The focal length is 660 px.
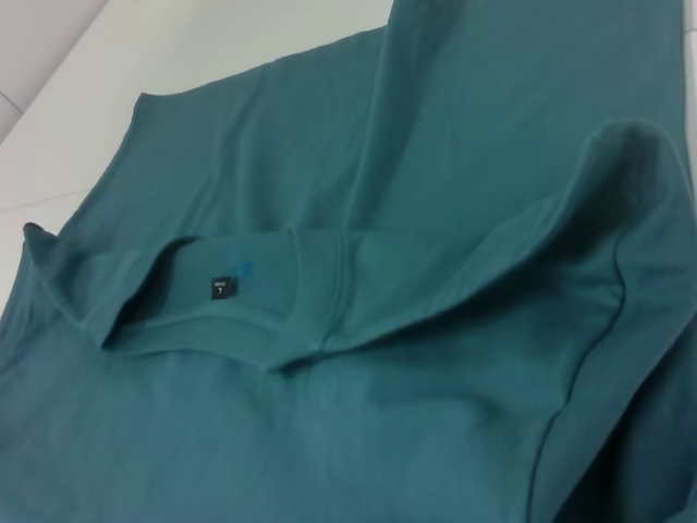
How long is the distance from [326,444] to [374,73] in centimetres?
28.7

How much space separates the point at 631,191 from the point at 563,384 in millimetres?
80

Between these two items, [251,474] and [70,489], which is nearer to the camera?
[251,474]

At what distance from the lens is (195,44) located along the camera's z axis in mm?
724

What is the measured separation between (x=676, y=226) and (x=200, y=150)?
397mm

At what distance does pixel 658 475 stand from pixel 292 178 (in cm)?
29.8

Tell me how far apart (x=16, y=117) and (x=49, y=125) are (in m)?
0.16

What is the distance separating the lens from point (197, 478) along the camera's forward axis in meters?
0.31

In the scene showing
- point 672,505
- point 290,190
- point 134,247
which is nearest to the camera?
point 672,505

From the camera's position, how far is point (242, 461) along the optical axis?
0.987ft

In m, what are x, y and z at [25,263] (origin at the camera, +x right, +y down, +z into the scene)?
(-0.292, -0.001, 0.591)

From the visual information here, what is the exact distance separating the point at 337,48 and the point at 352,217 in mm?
213

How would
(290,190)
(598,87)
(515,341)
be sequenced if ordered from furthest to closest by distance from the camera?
(290,190), (598,87), (515,341)

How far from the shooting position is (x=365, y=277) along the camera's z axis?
34.0 centimetres

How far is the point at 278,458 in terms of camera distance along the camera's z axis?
0.959 ft

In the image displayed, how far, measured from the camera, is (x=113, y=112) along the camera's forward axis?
72.7 cm

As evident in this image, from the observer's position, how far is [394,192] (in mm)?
377

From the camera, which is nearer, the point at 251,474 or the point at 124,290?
the point at 251,474

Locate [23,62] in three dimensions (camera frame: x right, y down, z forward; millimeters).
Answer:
(-476, -291, 958)

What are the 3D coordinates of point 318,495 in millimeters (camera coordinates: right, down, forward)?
(-15, 94, 272)

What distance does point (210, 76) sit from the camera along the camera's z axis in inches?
25.25

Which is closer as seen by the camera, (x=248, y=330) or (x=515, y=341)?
(x=515, y=341)

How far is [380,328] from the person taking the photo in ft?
1.02
